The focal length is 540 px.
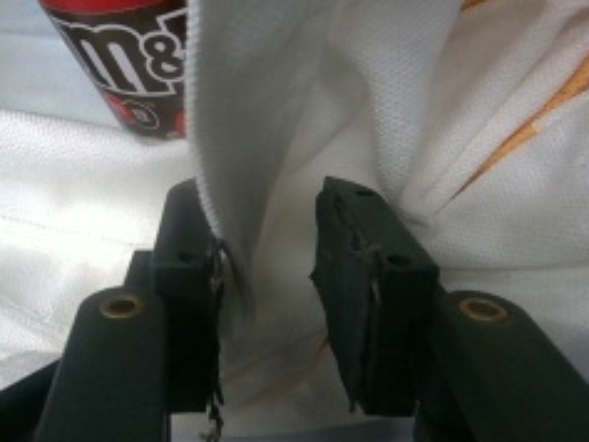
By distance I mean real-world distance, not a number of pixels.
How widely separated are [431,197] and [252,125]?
0.047 m

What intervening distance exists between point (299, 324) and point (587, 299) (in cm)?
4.5

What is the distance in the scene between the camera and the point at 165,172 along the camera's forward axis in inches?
3.79

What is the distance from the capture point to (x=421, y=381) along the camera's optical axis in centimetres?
7.5

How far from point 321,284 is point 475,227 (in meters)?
0.032

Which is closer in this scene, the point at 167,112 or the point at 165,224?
the point at 165,224

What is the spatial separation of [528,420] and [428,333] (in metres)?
0.019

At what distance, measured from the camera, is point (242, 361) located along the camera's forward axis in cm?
9.4

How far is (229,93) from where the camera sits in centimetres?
6.9

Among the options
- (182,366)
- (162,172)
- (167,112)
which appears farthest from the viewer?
(167,112)

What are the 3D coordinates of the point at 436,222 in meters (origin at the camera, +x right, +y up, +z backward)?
(0.027, 0.000, -0.110)

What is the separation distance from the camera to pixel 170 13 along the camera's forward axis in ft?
0.308

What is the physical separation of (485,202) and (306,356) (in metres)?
0.044

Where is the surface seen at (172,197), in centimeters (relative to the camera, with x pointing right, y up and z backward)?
(-2.1, 0.4, -9.1)

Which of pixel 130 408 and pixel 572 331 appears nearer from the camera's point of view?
pixel 130 408

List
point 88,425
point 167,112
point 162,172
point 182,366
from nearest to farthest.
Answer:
point 88,425, point 182,366, point 162,172, point 167,112

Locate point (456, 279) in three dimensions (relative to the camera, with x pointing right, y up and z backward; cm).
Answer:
(2.9, -1.1, -10.6)

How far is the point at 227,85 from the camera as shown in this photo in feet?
0.223

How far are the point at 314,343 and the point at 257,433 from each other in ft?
0.088

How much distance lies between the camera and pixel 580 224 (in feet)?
0.302

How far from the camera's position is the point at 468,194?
0.353 ft

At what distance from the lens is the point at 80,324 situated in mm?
65

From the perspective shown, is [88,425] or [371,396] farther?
[371,396]
